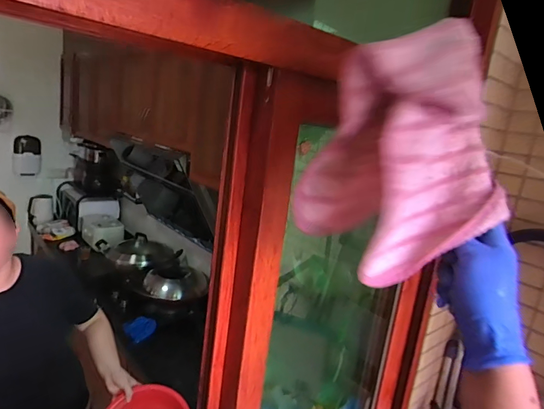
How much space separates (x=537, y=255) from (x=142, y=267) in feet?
6.85

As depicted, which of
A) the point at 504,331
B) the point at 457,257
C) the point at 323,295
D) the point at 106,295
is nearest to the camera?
the point at 504,331

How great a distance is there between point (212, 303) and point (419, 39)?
43.1 centimetres

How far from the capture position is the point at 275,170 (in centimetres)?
49.3

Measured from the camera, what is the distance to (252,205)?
50.8 cm

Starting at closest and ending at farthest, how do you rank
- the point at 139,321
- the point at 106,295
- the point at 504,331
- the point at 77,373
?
1. the point at 504,331
2. the point at 77,373
3. the point at 139,321
4. the point at 106,295

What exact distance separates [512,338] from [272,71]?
370mm

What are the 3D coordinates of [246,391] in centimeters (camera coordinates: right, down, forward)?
(-3.7, 26.6, 55.2)

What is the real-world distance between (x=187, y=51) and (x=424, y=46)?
1.71 meters

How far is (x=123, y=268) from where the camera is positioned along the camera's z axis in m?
2.34

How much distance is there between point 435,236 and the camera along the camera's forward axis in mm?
380

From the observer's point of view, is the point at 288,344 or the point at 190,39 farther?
the point at 288,344

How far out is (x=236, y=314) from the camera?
545 mm

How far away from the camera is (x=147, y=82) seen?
2085 mm

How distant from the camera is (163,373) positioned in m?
2.04

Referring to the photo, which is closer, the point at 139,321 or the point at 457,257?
the point at 457,257

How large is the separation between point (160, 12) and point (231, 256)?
308 millimetres

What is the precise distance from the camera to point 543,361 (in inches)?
34.36

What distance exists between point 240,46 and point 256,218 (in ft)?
0.69

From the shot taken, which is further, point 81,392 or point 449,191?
point 81,392

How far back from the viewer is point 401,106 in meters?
0.29

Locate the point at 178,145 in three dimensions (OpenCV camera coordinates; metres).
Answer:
(-0.471, -0.295, 1.955)

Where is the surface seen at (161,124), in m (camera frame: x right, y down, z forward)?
(-0.595, -0.430, 2.089)
